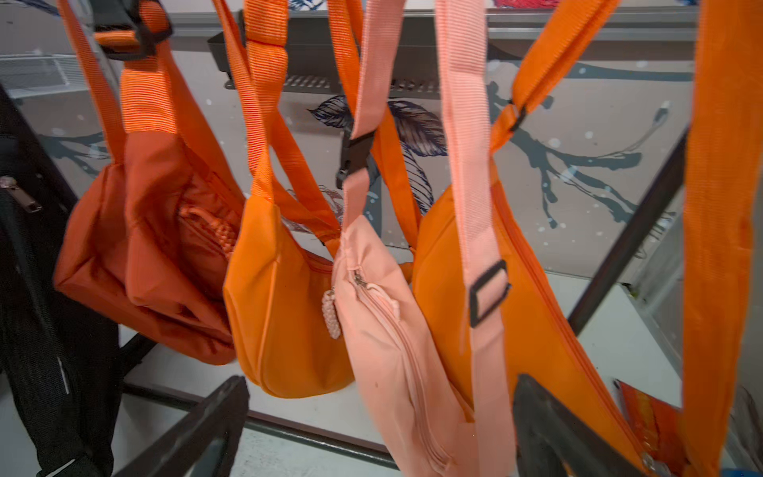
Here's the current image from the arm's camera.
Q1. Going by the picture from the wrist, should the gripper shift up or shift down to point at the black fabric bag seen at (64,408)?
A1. down

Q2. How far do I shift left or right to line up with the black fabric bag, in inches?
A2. left 12.2

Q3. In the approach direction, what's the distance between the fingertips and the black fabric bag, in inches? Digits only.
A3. 3.9

